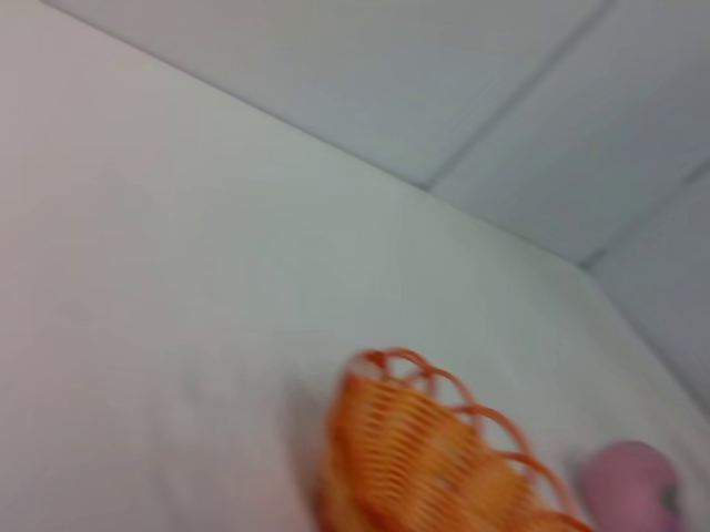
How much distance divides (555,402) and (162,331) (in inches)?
13.61

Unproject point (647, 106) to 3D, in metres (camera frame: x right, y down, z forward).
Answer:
(0.291, -0.157, 0.662)

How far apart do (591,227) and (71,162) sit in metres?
0.638

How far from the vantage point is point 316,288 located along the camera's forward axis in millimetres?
377

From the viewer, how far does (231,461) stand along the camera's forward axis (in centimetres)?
24.5

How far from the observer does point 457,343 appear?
0.464m

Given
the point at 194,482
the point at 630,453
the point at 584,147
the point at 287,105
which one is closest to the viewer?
the point at 194,482

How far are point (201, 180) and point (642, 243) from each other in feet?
2.119

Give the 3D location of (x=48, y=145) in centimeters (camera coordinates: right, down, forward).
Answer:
(-13.0, -5.4, 29.7)

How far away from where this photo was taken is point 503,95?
1.904ft

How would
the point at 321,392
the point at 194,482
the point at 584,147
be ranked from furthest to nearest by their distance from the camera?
1. the point at 584,147
2. the point at 321,392
3. the point at 194,482

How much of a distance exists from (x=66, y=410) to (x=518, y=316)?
0.448 metres

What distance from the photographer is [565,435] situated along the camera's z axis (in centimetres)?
47.8

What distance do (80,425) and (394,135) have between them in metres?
0.410

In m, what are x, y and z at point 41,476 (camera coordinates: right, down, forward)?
(-0.086, 0.058, 0.192)

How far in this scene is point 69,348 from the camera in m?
0.229

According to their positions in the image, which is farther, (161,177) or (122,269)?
(161,177)

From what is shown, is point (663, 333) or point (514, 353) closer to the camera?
point (514, 353)

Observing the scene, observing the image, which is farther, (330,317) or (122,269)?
(330,317)

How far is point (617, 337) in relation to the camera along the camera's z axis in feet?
2.513

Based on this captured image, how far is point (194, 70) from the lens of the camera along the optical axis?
455 millimetres

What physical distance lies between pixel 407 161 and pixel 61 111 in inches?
13.26

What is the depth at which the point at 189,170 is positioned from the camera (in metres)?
0.367
